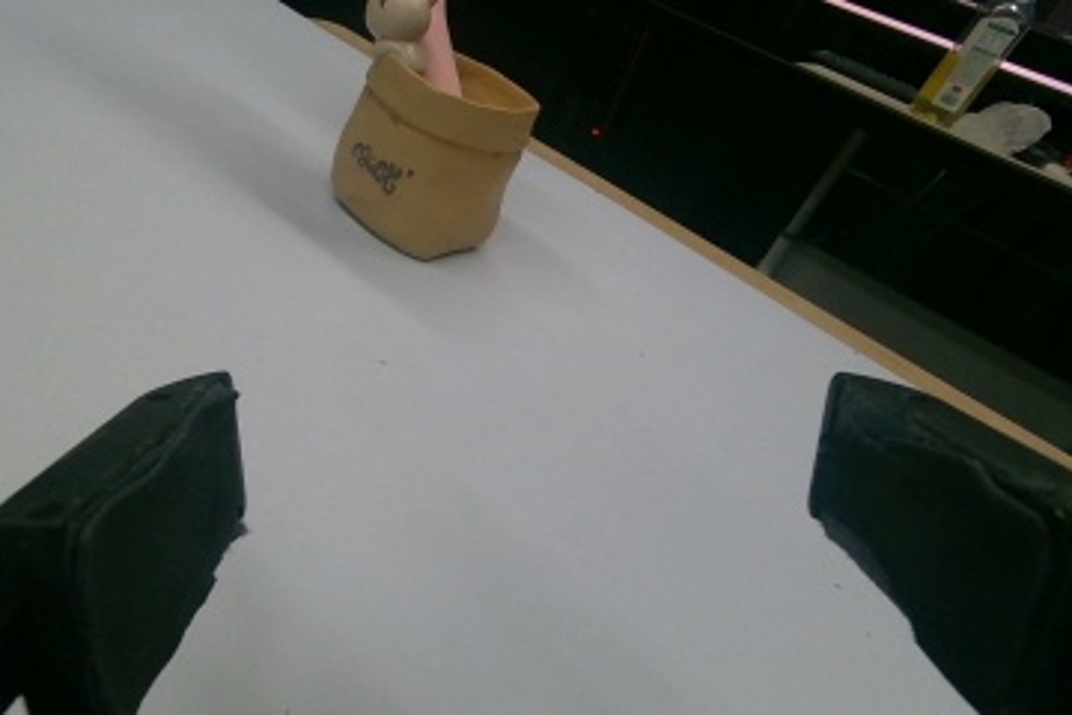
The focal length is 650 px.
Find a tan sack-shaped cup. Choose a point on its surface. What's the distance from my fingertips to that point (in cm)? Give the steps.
Where the fingertips would meet: at (523, 395), depth: about 11.2 cm
Tan sack-shaped cup: at (433, 144), depth: about 27.3 cm
Ahead = object depth - fingertip depth = 27.3 - 11.2 = 16.1 cm
Right of the fingertips: about -2.5 cm
Down from the fingertips: about -9.6 cm
Straight-line distance = sqrt(ahead^2 + right^2 + down^2) = sqrt(16.1^2 + (-2.5)^2 + (-9.6)^2) = 18.9 cm
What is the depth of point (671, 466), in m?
0.24
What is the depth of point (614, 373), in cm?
28.3
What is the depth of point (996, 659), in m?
0.06
